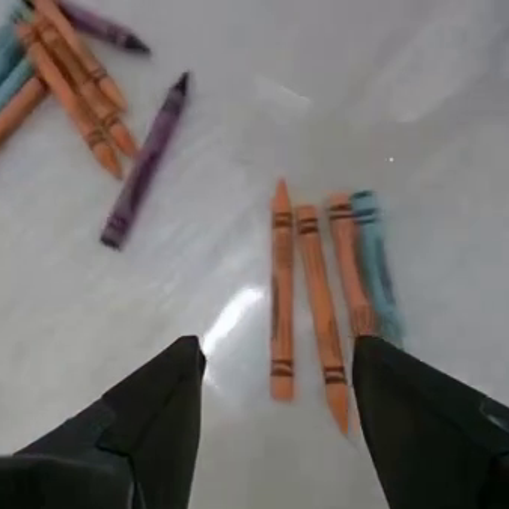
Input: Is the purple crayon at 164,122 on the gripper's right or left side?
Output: left
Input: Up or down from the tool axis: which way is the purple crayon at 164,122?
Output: up
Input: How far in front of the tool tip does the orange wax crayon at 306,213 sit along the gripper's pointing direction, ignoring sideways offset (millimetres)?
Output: 102
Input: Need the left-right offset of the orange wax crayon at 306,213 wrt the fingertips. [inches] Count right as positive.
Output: 0.8
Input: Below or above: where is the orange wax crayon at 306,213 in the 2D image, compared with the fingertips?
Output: above
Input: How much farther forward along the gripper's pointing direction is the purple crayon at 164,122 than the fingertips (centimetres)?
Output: 13.6
